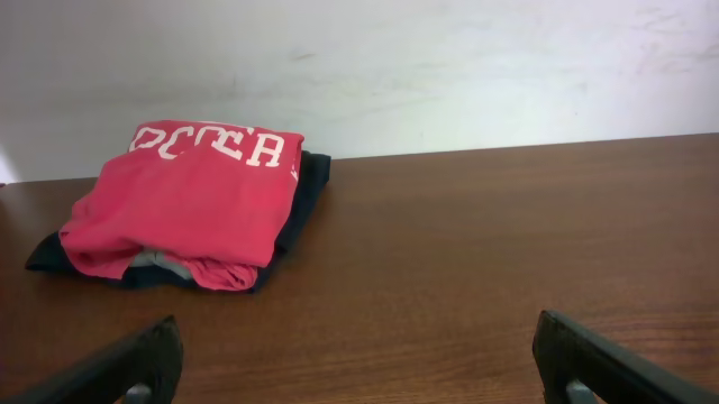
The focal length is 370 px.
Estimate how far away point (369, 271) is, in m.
0.38
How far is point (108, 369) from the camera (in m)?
0.07
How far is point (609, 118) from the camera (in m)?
0.62
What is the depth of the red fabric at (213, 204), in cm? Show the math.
Real span ≈ 20.2 cm
Opposite edges: (88, 193), (287, 212)
Apparent span = sqrt((287 - 88)^2 + (212 - 193)^2) = 200 px
Distance from the camera = focal length * real span / apparent span = 370 * 20.2 / 200 = 37.4 cm
